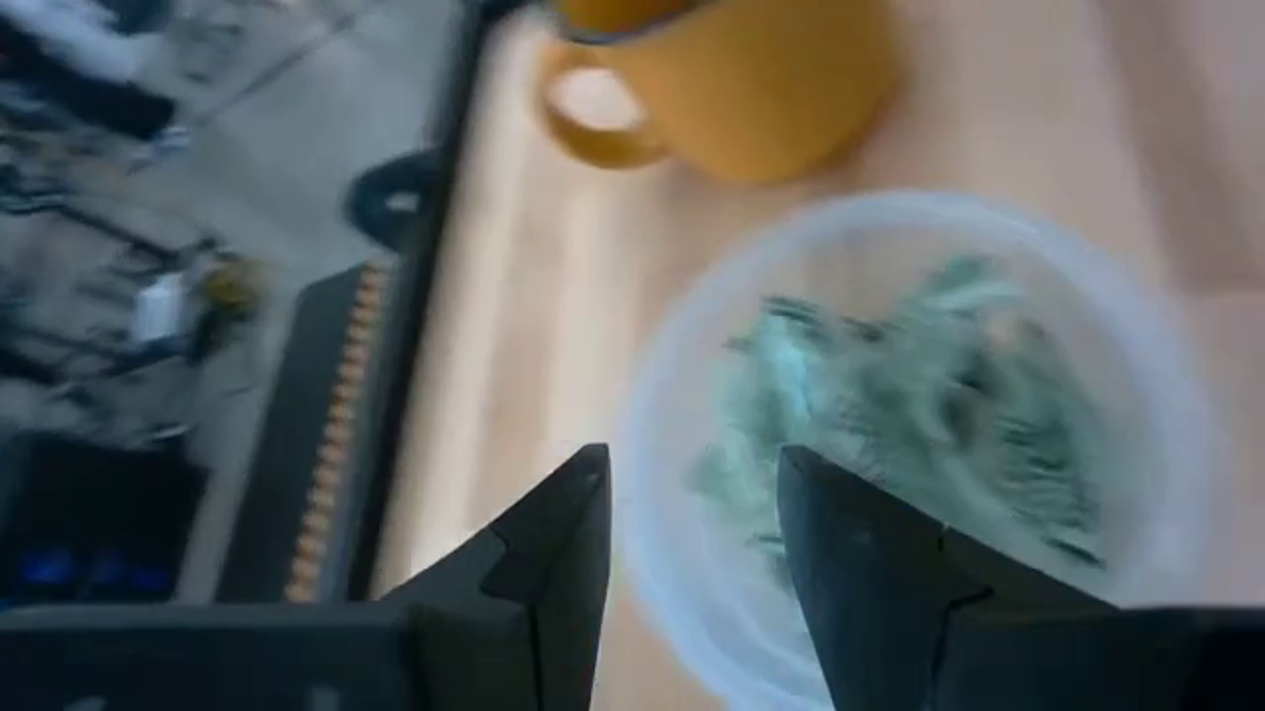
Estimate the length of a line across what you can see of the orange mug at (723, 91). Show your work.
Physical size ≈ 13.5 cm
Edge pixels: (534, 91), (892, 91)
Size in pixels = 892 − 534 = 358 px
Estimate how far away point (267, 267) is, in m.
2.585
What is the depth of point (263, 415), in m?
2.159
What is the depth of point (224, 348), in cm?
253.5
